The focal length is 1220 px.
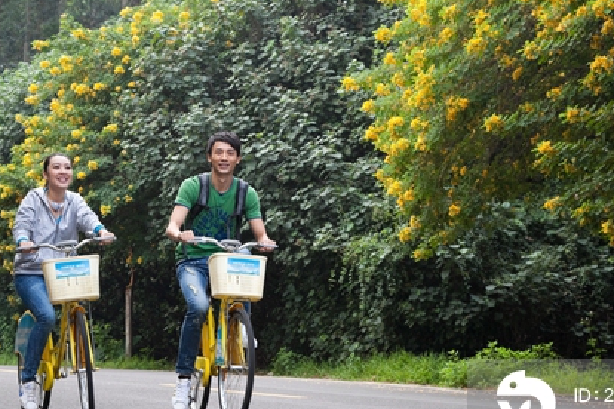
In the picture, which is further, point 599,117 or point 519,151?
point 519,151

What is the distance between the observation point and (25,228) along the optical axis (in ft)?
26.3

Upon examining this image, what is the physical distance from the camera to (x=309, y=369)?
63.4 feet

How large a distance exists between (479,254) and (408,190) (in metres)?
4.11

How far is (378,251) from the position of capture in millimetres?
17452

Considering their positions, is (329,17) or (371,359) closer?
(371,359)

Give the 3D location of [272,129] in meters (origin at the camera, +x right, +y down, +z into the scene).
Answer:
(-0.60, -1.29, 20.91)

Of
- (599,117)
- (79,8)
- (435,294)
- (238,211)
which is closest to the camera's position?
(238,211)

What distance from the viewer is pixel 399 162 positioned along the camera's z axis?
1377 cm

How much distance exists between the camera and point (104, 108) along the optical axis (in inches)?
913

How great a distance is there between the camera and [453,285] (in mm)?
17619

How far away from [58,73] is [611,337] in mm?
12093

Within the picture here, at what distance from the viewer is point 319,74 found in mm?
21033

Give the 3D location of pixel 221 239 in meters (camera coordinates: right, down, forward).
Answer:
(-0.58, 0.24, 8.31)

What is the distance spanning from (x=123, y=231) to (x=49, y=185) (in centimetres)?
1443

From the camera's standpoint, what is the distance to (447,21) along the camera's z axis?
13037mm

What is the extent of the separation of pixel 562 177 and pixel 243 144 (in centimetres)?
890

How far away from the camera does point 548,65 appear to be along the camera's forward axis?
1218 cm

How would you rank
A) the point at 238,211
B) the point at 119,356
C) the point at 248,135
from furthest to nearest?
the point at 119,356
the point at 248,135
the point at 238,211

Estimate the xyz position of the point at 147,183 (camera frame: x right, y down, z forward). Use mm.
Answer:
(-2869, -386, 21800)

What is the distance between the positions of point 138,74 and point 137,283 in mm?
5387

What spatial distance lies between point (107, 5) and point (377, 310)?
31.9 m

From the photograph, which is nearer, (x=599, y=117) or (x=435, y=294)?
(x=599, y=117)
